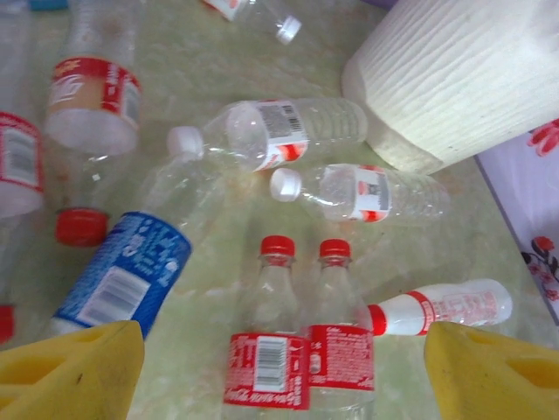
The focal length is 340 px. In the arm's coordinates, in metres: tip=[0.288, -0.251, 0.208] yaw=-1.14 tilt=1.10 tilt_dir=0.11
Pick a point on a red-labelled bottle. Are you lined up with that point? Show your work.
Red-labelled bottle: pixel (266, 384)
Where the gripper would land, going straight down: (141, 360)
Offset right in the picture ≈ 0.070 m
Offset up in the picture ≈ -0.013 m
Picture right, in the arm's axes = (cos(yaw), sin(yaw)) = (cos(-1.14), sin(-1.14)) = (0.418, -0.909)
Picture up, in the arm's axes = (-sin(yaw), cos(yaw)) = (0.909, 0.418)
Move = offset right × picture right + offset up × picture up = 0.070 × (0.418, -0.909) + (-0.013) × (0.909, 0.418) = (0.017, -0.069) m
New position = tip + move = (0.288, -0.251) + (0.017, -0.069) = (0.305, -0.320) m
Distance to move = √(0.017² + (-0.069)²) = 0.071 m
Lined up (within 0.02 m)? 0.071 ≥ 0.02, so no
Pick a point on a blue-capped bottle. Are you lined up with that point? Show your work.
Blue-capped bottle: pixel (131, 275)
Where the gripper would land, going straight down: (141, 360)
Offset right in the picture ≈ -0.026 m
Offset up in the picture ≈ 0.041 m
Picture right, in the arm's axes = (cos(yaw), sin(yaw)) = (cos(-1.14), sin(-1.14)) = (0.418, -0.909)
Picture up, in the arm's axes = (-sin(yaw), cos(yaw)) = (0.909, 0.418)
Move = offset right × picture right + offset up × picture up = -0.026 × (0.418, -0.909) + 0.041 × (0.909, 0.418) = (0.026, 0.041) m
New position = tip + move = (0.288, -0.251) + (0.026, 0.041) = (0.314, -0.210) m
Distance to move = √(0.026² + 0.041²) = 0.049 m
Lined up (within 0.02 m)? 0.049 ≥ 0.02, so no
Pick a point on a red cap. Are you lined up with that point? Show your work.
Red cap: pixel (80, 227)
Where the gripper would land, going straight down: (141, 360)
Offset right in the picture ≈ -0.060 m
Offset up in the picture ≈ 0.071 m
Picture right, in the arm's axes = (cos(yaw), sin(yaw)) = (cos(-1.14), sin(-1.14)) = (0.418, -0.909)
Picture up, in the arm's axes = (-sin(yaw), cos(yaw)) = (0.909, 0.418)
Move = offset right × picture right + offset up × picture up = -0.060 × (0.418, -0.909) + 0.071 × (0.909, 0.418) = (0.039, 0.084) m
New position = tip + move = (0.288, -0.251) + (0.039, 0.084) = (0.327, -0.167) m
Distance to move = √(0.039² + 0.084²) = 0.093 m
Lined up (within 0.02 m)? 0.093 ≥ 0.02, so no
